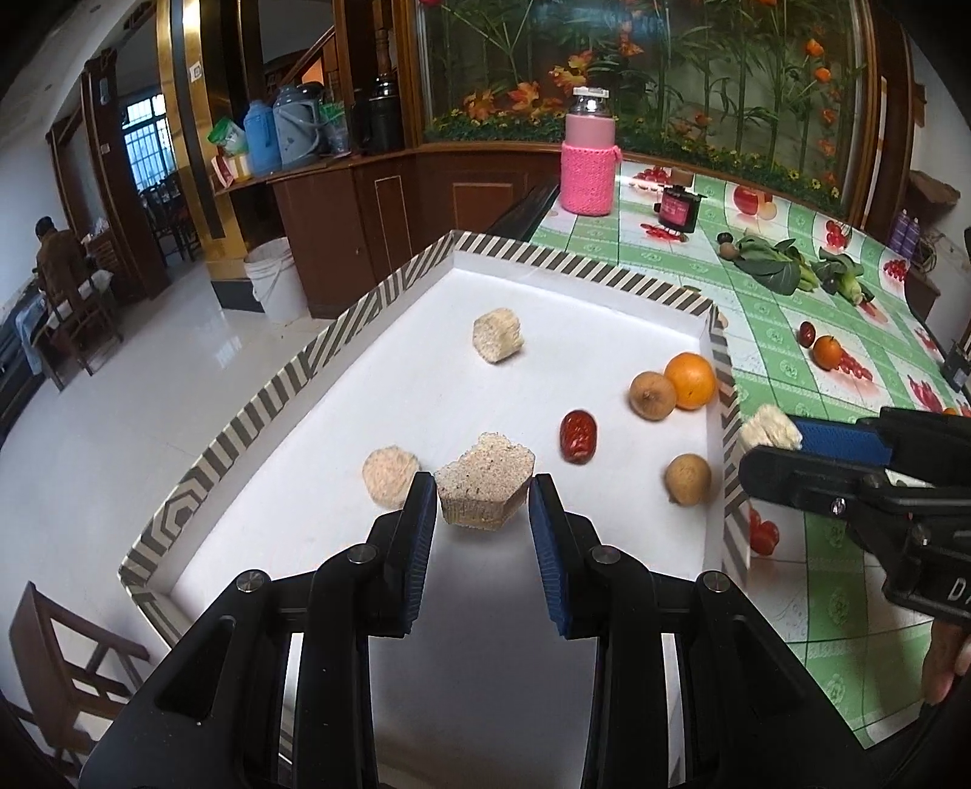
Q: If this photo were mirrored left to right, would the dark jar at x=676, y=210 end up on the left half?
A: yes
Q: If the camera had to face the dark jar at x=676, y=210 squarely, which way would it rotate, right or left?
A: right
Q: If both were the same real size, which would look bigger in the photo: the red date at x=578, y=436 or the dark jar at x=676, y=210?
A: the red date
